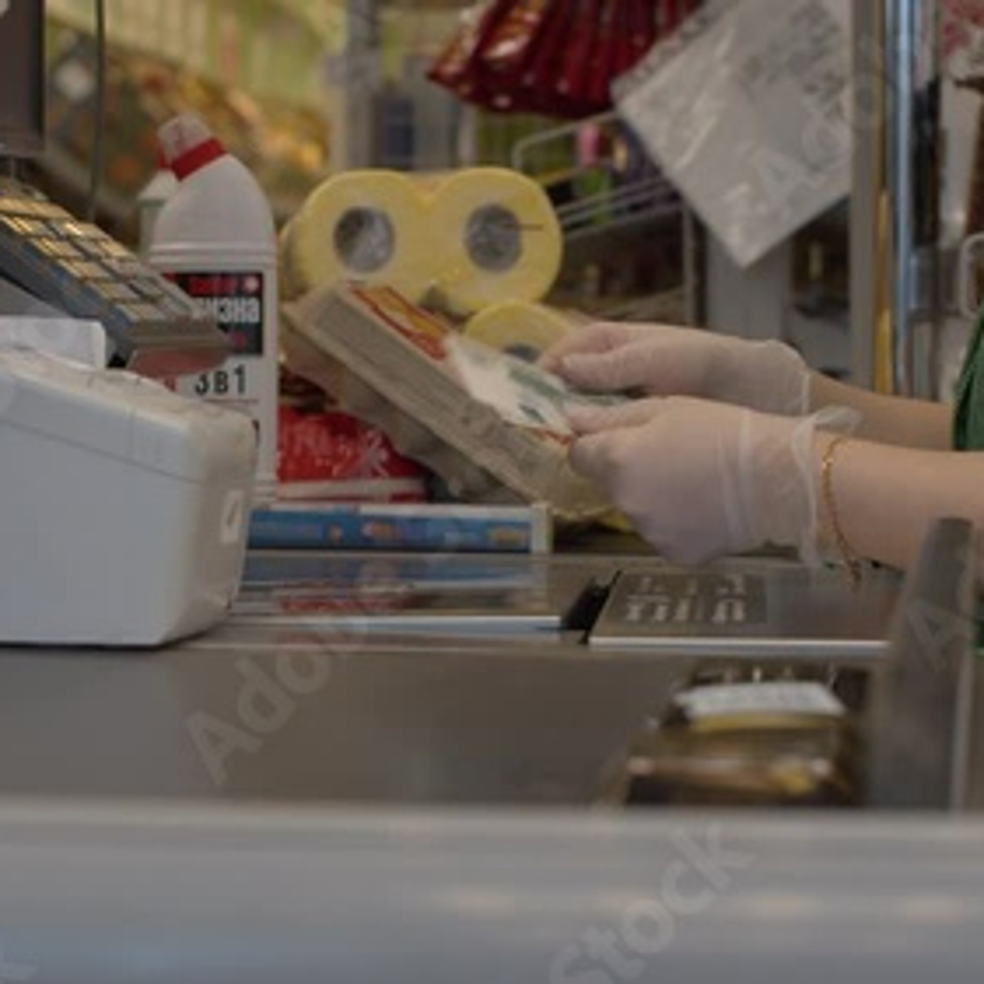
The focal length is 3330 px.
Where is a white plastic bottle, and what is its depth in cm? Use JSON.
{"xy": [225, 278], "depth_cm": 190.2}
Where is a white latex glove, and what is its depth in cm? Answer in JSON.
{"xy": [709, 474], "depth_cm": 159.1}
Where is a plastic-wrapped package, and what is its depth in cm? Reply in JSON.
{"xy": [428, 236], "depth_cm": 235.3}
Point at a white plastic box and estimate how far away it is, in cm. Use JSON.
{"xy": [5, 492], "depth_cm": 144.8}
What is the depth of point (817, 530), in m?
1.589
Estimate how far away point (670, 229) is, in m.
2.891
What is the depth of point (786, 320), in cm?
281.3
